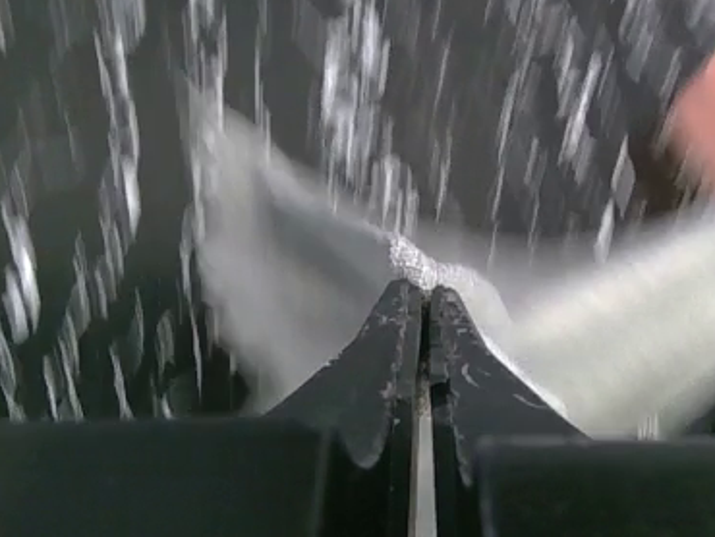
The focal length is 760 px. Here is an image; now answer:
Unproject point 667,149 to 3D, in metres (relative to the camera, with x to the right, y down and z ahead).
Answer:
(0.301, -0.115, 0.697)

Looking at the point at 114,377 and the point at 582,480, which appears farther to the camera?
the point at 114,377

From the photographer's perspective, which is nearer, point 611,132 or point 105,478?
point 105,478

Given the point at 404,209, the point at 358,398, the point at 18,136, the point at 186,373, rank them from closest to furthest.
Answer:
the point at 358,398 → the point at 186,373 → the point at 18,136 → the point at 404,209

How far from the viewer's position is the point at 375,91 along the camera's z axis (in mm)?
612

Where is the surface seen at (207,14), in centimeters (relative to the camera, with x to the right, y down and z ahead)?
(-11.7, -20.0, 59.2)

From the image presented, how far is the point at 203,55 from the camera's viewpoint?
575 millimetres

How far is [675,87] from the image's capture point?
74.2cm

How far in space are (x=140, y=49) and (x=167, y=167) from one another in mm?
101

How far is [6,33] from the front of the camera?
0.532 metres

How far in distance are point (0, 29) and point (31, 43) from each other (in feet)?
0.070

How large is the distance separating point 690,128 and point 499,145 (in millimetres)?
197

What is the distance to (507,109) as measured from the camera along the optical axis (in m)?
0.653

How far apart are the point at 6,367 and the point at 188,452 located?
1.487 feet

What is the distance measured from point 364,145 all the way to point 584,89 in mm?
250

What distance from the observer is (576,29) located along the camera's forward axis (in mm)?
731

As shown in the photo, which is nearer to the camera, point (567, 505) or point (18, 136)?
point (567, 505)

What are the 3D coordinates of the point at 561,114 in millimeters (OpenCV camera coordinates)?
(188, -142, 671)

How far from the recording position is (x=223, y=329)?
0.492m

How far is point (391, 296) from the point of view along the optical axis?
134mm

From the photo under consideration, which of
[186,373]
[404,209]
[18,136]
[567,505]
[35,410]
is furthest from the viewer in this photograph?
[404,209]

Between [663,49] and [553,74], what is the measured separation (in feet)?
0.559

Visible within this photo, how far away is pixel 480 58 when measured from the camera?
0.668m
